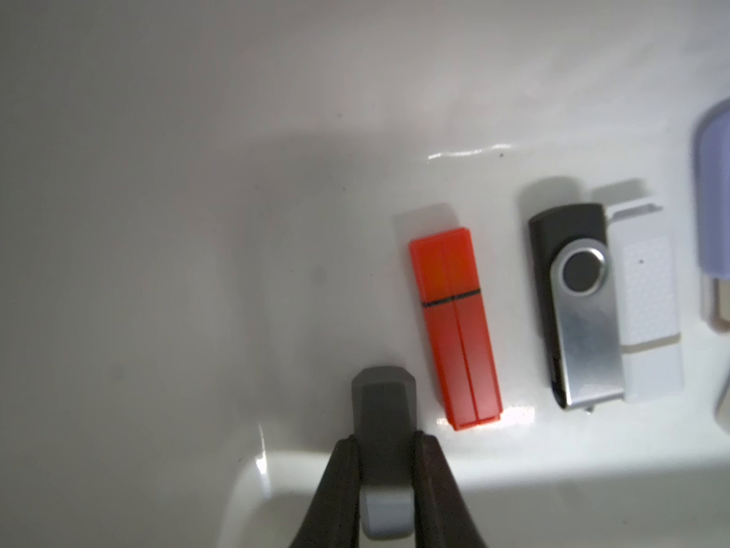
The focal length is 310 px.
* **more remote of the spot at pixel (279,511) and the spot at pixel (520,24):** The spot at pixel (279,511).
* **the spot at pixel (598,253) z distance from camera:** 3.2 inches.
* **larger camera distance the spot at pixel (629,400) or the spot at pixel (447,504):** The spot at pixel (629,400).
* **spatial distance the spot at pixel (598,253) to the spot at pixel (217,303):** 4.3 inches.
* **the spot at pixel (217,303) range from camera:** 3.7 inches.
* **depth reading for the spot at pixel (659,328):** 3.4 inches.
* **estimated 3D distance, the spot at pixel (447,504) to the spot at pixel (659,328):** 3.1 inches.
